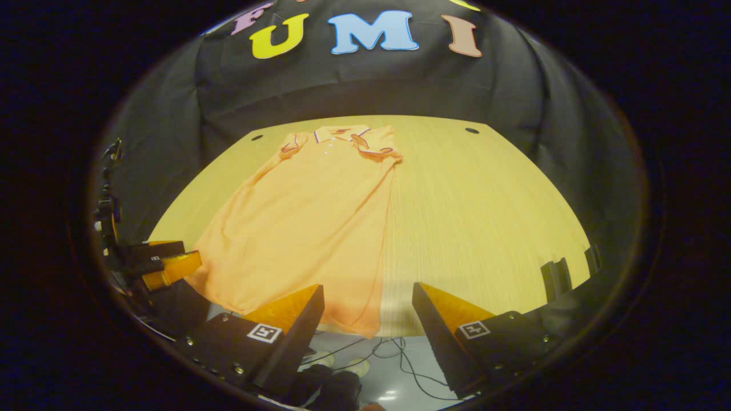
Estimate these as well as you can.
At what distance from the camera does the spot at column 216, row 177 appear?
The depth is 39.5 cm.
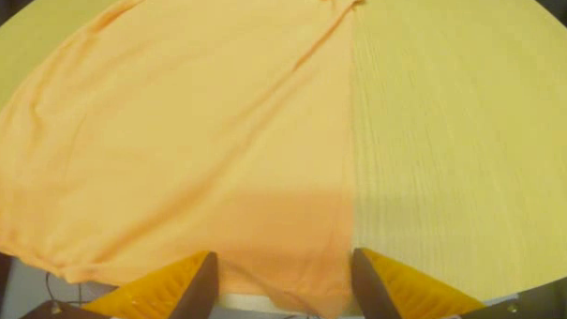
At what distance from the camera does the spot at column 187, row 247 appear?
The depth is 15.2 cm.
